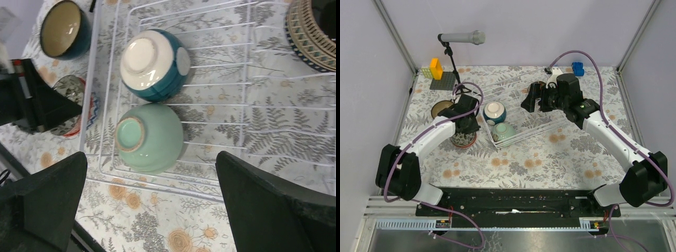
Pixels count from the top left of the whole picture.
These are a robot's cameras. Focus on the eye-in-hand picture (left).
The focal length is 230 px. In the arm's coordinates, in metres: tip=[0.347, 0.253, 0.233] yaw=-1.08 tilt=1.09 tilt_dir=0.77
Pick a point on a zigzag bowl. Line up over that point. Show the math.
Zigzag bowl: pixel (332, 37)
Going straight down, the gripper lands at: (221, 160)
Error right in the picture: about 0.129 m
Error up in the picture: about 0.112 m
Picture right, in the arm's axes = (cos(yaw), sin(yaw)) = (cos(-1.08), sin(-1.08)) = (0.471, -0.882)
Picture up, in the arm's axes = (-sin(yaw), cos(yaw)) = (0.882, 0.471)
Move = error right * picture right + error up * picture up = 0.129 * (0.471, -0.882) + 0.112 * (0.882, 0.471) = (0.160, -0.061) m
New position = tip + move = (0.347, 0.253) + (0.160, -0.061) = (0.507, 0.192) m
Length of the move = sqrt(0.160^2 + (-0.061)^2) = 0.171 m
Lined up before the move (within 0.02 m)? 0.171 >= 0.02, so no
